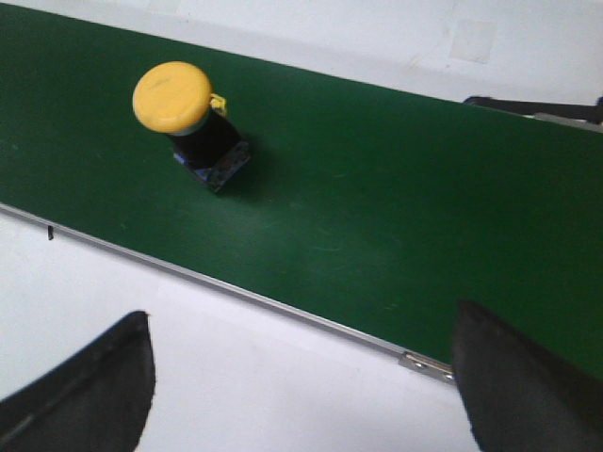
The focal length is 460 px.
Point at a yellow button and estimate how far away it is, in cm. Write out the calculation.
Location: (172, 94)
Edges: (133, 96), (210, 96)
Apparent span = 210 - 133 = 77 px
Physical span ≈ 3.5 cm
Depth = focal length * physical span / apparent span = 460 * 3.5 / 77 = 20.9 cm
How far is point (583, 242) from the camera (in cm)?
24.0
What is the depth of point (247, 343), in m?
0.314
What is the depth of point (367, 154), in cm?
27.3
